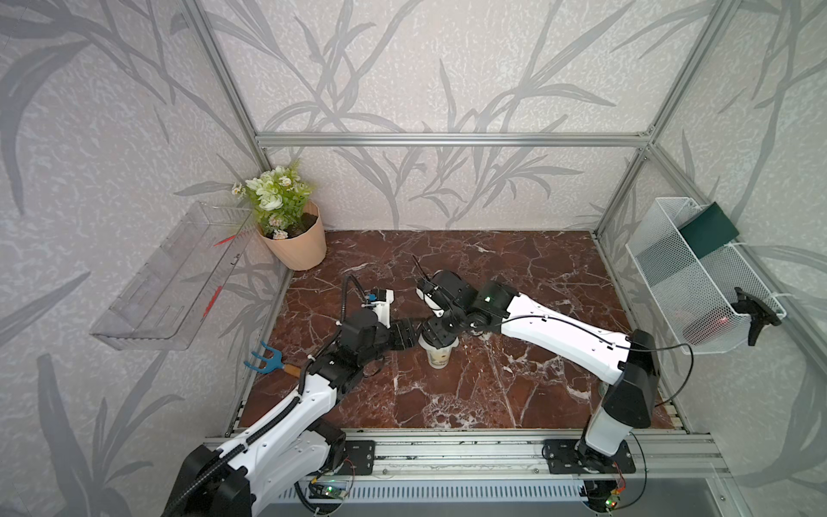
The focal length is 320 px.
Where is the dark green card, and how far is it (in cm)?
(709, 230), 73.9 cm
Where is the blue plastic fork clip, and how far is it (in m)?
(274, 363), 0.902 m
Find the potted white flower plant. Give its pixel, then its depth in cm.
(290, 222), 104.2 cm
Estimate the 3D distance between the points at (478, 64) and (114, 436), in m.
1.107
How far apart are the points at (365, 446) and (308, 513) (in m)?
0.167
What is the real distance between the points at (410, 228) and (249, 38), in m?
0.724
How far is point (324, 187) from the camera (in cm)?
111.4
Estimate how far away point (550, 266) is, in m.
1.132
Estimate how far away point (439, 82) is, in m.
0.862
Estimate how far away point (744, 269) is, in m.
0.659
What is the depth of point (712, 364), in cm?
77.9
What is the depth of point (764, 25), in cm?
65.3
